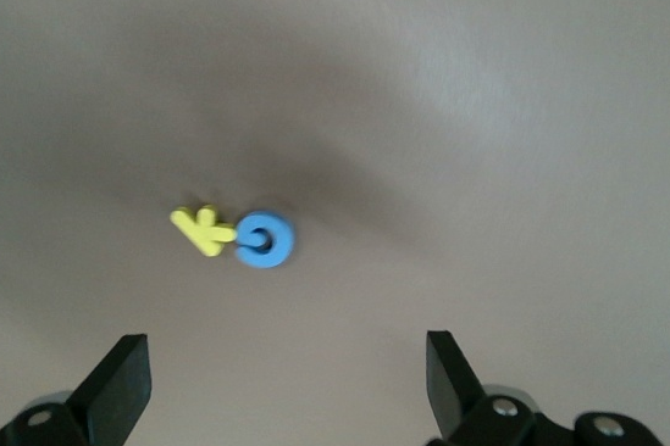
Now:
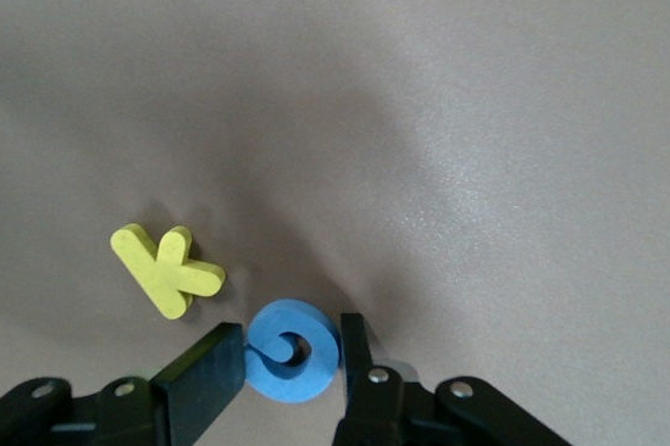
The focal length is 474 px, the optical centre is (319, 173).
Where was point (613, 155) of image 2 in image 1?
[436, 64]
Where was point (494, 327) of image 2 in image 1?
[405, 187]
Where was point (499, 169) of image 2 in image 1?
[373, 96]
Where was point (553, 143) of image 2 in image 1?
[398, 70]
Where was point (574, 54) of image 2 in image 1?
[390, 14]
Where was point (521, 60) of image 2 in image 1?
[361, 29]
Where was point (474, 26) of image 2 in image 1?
[326, 20]
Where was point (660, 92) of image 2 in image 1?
[450, 16]
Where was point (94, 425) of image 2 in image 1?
on the gripper
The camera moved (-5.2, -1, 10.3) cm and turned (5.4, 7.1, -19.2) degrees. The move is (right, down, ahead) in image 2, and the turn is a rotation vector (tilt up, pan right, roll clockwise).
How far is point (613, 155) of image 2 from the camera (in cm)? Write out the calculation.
In image 1: (436, 64)
Lens distortion: small
Without the rotation = (436, 64) rotated by (-5.4, -7.1, 19.2) degrees = (396, 145)
Parallax in x = 396 − 613 = -217 px
Pixels from centre = 396 − 319 = 77 px
Depth = (focal length × move right − pixels from centre × move ahead) ÷ parallax = (474 × (-5.2) − 77 × 10.3) ÷ (-217) = (-2464.8 − 793.1) ÷ (-217) = -3257.9 ÷ (-217) = 15.0 cm
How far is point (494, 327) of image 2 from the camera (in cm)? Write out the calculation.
In image 1: (405, 187)
Lens distortion: small
Without the rotation = (405, 187) rotated by (-5.4, -7.1, 19.2) degrees = (330, 248)
Parallax in x = 330 − 494 = -164 px
Pixels from centre = 330 − 319 = 11 px
Depth = (focal length × move right − pixels from centre × move ahead) ÷ parallax = (474 × (-5.2) − 11 × 10.3) ÷ (-164) = (-2464.8 − 113.3) ÷ (-164) = -2578.1 ÷ (-164) = 15.7 cm
